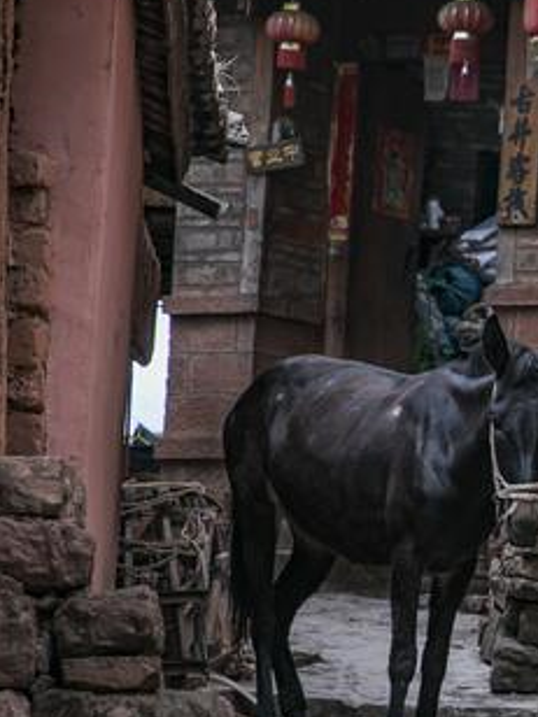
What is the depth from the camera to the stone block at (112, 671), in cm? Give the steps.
Edges: (61, 674), (163, 674)
Real size across the line of sight: about 29.4 cm
Size in the image = 163 - 61 = 102 px
Focal length: about 5320 px
Depth = focal length * real size / size in the image = 5320 * 29.4 / 102 = 1533.4 cm
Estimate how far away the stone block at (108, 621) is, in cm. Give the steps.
Edges: (52, 622), (163, 620)
Real size across the line of sight: about 31.7 cm
Size in the image = sqrt((163 - 52)^2 + (622 - 620)^2) = 111 px
Depth = focal length * real size / size in the image = 5320 * 31.7 / 111 = 1519.3 cm
